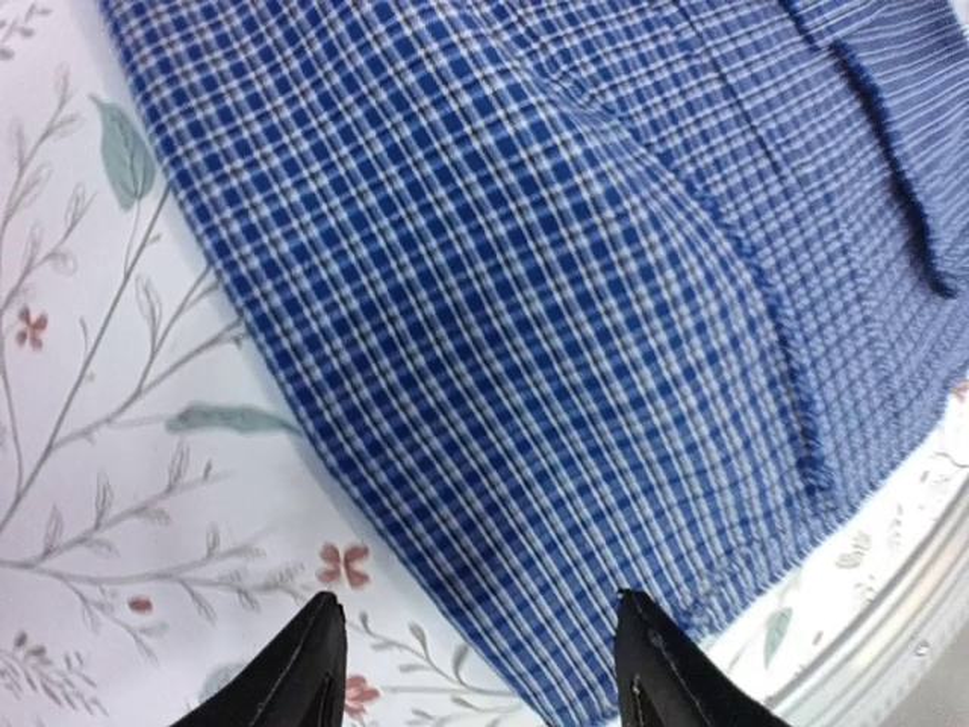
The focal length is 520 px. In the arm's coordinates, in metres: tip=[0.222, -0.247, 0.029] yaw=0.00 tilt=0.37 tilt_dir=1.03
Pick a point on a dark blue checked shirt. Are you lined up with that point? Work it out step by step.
Dark blue checked shirt: at (597, 279)
Where the gripper would land: (459, 550)
Offset right in the image ≈ 0.030 m
Offset up in the image ≈ 0.066 m
Image right, in the arm's axes = (cos(yaw), sin(yaw)) = (cos(0.00), sin(0.00)) = (1.000, 0.000)
Image up, in the arm's axes = (-sin(yaw), cos(yaw)) = (0.000, 1.000)
Move = offset right × image right + offset up × image up = 0.030 × (1.000, 0.000) + 0.066 × (0.000, 1.000) = (0.030, 0.066) m
Target = tip + move = (0.222, -0.247) + (0.030, 0.066) = (0.252, -0.181) m
Length of the move = √(0.030² + 0.066²) = 0.072 m
Lined up (within 0.02 m)? 0.072 ≥ 0.02, so no
